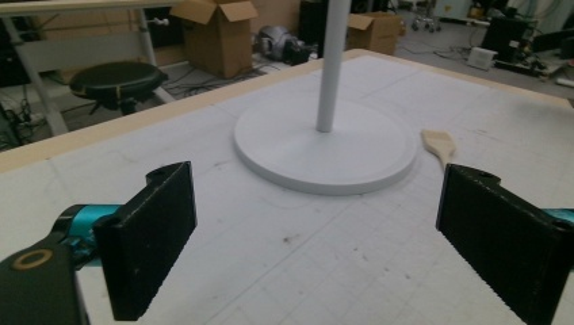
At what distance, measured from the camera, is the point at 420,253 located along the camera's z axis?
0.719 ft

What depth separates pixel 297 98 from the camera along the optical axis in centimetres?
41.8

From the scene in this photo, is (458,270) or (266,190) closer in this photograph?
(458,270)

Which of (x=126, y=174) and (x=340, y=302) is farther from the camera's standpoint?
(x=126, y=174)

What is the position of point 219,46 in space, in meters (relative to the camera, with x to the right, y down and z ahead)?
(-0.495, -0.854, 2.156)

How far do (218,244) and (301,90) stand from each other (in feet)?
1.04

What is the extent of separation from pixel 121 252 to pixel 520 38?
3.47 metres

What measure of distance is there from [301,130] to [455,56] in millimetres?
3247

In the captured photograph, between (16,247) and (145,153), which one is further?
(145,153)

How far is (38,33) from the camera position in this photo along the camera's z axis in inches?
70.53

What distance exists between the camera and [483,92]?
485 mm

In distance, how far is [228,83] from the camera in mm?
2218

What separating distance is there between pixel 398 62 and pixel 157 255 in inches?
25.72

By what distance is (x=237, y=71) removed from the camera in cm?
233.4

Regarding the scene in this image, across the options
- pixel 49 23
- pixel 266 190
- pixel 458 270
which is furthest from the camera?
pixel 49 23

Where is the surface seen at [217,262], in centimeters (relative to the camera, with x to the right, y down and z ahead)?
(-5.0, 7.1, 20.9)

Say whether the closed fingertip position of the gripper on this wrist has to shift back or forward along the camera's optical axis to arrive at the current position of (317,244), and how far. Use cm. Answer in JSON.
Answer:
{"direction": "forward", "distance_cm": 11.0}

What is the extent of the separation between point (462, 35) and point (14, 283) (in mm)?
4508

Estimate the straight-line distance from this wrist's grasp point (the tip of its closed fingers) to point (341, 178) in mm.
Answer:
164

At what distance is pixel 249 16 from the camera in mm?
2079

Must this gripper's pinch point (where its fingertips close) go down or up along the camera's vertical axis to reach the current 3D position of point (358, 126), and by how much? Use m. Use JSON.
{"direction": "up", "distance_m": 0.051}

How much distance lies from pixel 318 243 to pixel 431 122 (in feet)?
0.87

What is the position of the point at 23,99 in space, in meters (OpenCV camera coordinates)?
(-1.567, -0.376, 1.734)

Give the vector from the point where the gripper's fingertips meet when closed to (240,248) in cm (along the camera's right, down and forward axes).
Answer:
(-4.5, 5.6, 10.5)

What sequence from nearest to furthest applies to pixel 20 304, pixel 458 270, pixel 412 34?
pixel 20 304, pixel 458 270, pixel 412 34

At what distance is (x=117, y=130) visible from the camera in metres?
0.35

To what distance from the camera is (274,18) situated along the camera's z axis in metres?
2.81
